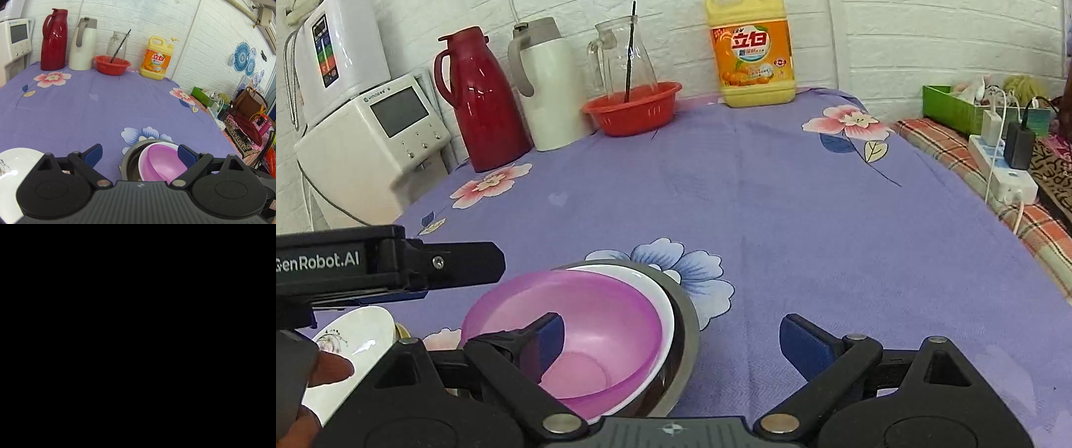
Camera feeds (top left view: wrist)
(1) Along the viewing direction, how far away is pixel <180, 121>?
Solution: 0.400 metres
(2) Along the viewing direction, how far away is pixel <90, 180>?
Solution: 0.059 metres
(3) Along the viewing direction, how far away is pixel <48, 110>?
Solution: 0.263 metres
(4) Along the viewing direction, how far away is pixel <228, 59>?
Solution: 0.854 metres
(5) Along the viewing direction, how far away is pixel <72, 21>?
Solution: 0.480 metres
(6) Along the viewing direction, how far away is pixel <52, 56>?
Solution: 0.437 metres
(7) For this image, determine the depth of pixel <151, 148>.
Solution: 0.199 metres
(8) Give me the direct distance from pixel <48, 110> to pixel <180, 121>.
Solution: 0.386 metres
